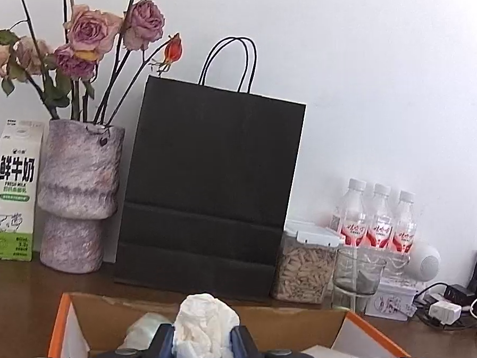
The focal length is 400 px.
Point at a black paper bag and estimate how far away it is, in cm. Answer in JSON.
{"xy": [214, 155], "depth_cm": 59.9}
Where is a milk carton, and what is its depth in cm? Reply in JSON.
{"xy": [19, 146], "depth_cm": 58.0}
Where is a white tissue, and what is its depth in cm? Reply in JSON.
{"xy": [206, 321], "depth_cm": 14.7}
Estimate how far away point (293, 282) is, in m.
0.658
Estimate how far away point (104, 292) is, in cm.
57.9
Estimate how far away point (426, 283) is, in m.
0.759
